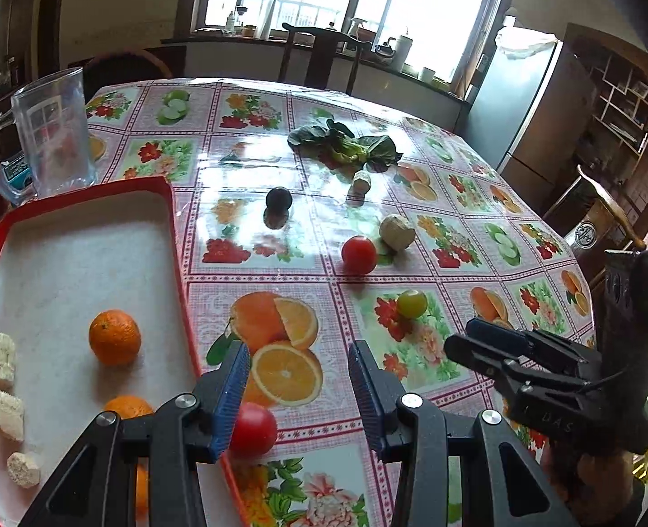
Depth comparison of pixel (132, 76) and the red tomato at (254, 429): the farther is pixel (132, 76).
Pixel (457, 248) sits 34 centimeters from the camera.
The red tomato at (254, 429) and pixel (359, 391) sit about 7 centimeters from each other.
Pixel (341, 291) has a depth from the camera of 24 centimeters.
Pixel (379, 482) sits 14 centimeters from the camera.
The vector from pixel (316, 130) to pixel (341, 291) has a length of 29 centimeters.
From the lens, pixel (316, 130) is about 40 centimeters away.
The camera depth at pixel (125, 174) is 26 centimeters.
